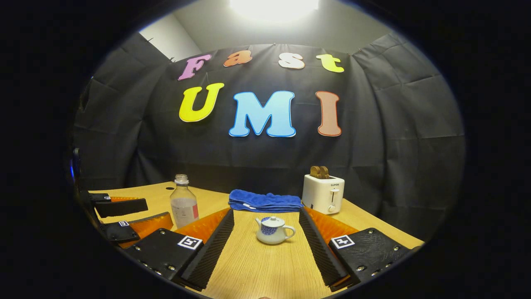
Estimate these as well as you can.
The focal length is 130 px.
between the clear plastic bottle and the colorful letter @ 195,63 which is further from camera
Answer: the colorful letter
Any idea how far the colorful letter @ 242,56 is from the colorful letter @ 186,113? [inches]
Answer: about 26.0 in
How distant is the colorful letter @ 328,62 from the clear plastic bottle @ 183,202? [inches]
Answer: about 47.9 in
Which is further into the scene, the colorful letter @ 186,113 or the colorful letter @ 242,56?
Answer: the colorful letter @ 242,56
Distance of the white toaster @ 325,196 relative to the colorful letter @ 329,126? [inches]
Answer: about 17.3 in
